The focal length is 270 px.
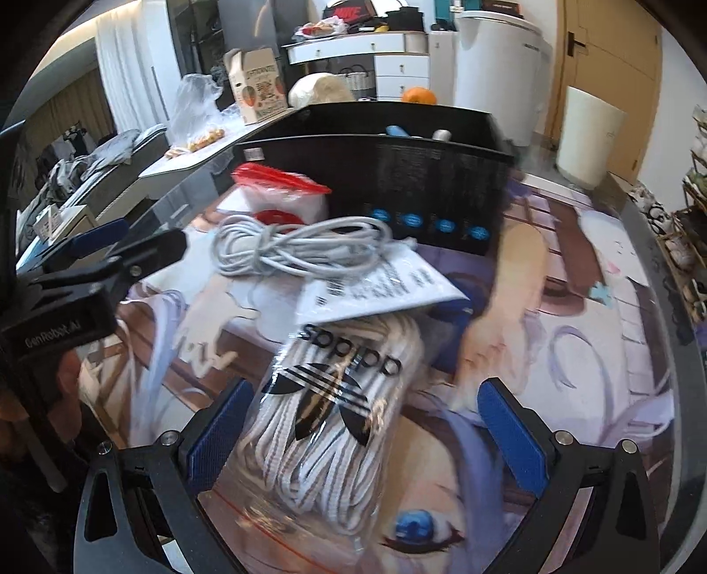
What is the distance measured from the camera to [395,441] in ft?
0.347

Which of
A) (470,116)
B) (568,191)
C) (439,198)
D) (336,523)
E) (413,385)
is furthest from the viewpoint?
(568,191)

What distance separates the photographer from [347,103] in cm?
20.5

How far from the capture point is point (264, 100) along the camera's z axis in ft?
2.607

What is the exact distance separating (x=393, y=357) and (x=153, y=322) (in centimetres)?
17.2

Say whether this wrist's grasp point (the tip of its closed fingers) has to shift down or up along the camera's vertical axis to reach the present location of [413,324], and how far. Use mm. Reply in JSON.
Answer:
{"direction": "up", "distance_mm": 28}

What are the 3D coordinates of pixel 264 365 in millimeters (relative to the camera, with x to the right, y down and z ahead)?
(-53, 31, 131)

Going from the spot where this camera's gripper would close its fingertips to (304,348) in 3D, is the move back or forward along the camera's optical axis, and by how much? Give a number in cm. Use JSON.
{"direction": "back", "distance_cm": 2.1}

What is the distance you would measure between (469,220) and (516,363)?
8.7 cm

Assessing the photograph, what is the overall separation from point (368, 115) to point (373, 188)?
122 millimetres

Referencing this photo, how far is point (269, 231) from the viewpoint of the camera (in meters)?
0.149

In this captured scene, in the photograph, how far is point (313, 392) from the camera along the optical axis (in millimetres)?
97

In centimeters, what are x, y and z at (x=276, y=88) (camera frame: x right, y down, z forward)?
(-37.6, -91.0, 81.3)

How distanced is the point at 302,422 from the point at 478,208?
0.143 metres

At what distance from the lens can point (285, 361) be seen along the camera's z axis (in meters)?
0.104

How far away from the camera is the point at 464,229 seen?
15.8 centimetres

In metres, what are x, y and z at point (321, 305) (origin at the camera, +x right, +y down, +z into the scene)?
(-0.019, 0.000, 0.112)

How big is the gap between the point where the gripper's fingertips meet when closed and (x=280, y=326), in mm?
57

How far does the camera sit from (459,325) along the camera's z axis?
13.9 centimetres

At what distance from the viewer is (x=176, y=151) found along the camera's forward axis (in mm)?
769

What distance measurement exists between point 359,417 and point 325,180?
0.140 m

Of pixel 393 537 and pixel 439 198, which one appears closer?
pixel 393 537

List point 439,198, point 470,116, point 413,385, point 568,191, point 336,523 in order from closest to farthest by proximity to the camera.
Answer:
point 336,523
point 413,385
point 439,198
point 470,116
point 568,191

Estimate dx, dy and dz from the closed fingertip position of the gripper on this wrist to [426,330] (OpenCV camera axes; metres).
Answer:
(0.029, -0.024, 0.007)

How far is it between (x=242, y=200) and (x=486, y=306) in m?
0.241

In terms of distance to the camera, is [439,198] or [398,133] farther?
[398,133]

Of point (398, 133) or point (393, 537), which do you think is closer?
point (393, 537)
